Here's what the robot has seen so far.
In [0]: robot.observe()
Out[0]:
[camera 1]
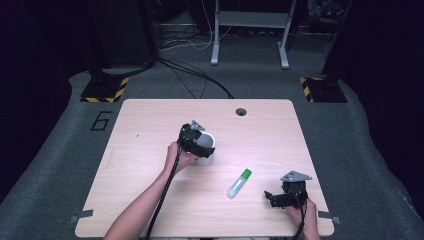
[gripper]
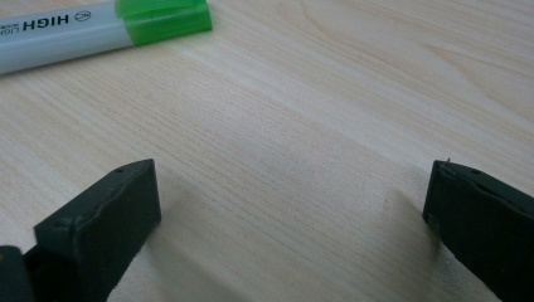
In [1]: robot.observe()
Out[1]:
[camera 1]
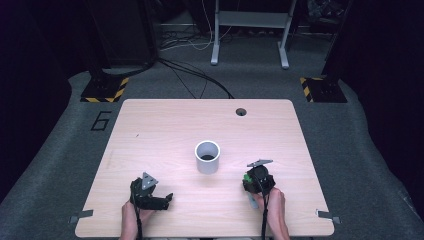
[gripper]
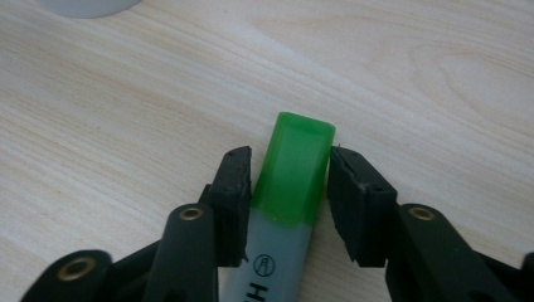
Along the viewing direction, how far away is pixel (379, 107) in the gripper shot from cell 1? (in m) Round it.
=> About 0.12 m.
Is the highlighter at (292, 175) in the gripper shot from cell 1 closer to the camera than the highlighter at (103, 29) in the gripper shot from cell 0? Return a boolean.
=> True
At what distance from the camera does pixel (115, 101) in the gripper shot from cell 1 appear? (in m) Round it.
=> About 0.13 m.
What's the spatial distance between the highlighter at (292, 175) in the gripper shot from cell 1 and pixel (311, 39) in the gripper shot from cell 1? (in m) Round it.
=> About 0.08 m.
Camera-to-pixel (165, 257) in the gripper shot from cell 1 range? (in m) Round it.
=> About 0.05 m.
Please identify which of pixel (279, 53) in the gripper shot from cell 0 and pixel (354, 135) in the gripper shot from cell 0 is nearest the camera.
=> Pixel (354, 135) in the gripper shot from cell 0.
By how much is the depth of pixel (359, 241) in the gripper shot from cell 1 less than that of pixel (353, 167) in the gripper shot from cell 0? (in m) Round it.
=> 0.04 m.
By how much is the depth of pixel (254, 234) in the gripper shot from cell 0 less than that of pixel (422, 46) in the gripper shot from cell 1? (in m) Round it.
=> 0.03 m.
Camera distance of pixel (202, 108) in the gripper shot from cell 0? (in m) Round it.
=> About 0.12 m.
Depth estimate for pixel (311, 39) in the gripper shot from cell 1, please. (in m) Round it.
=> About 0.13 m.
